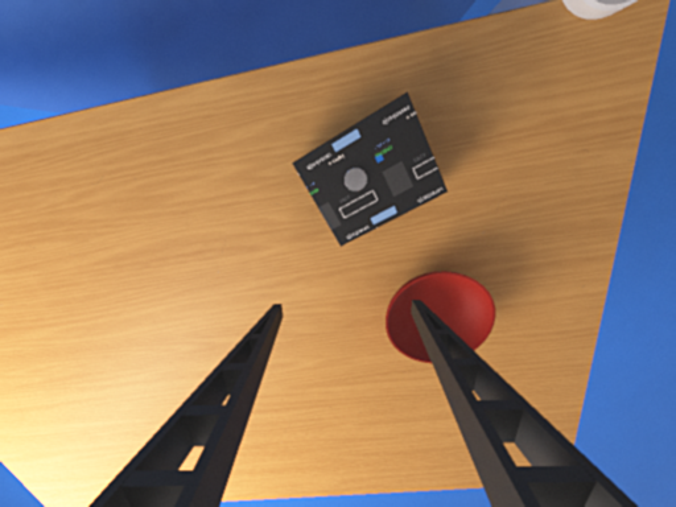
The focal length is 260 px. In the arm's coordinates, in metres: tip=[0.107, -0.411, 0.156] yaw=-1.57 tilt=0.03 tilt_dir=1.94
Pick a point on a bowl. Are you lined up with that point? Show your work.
Bowl: at (445, 300)
Spot straight below the gripper: (348, 220)
Error right in the picture ≈ 0.140 m
Error up in the picture ≈ -0.135 m
Picture right, in the arm's axes = (cos(yaw), sin(yaw)) = (cos(-1.57), sin(-1.57)) = (0.001, -1.000)
Picture up, in the arm's axes = (-sin(yaw), cos(yaw)) = (1.000, 0.001)
Move = error right · picture right + error up · picture up = 0.140 · (0.001, -1.000) + (-0.135) · (1.000, 0.001) = (-0.135, -0.140) m
Goal = tip + move = (0.107, -0.411) + (-0.135, -0.140) = (-0.028, -0.551) m
Length of the move = √((-0.135)² + (-0.140)²) = 0.194 m
Lined up (within 0.02 m)? 0.194 ≥ 0.02, so no
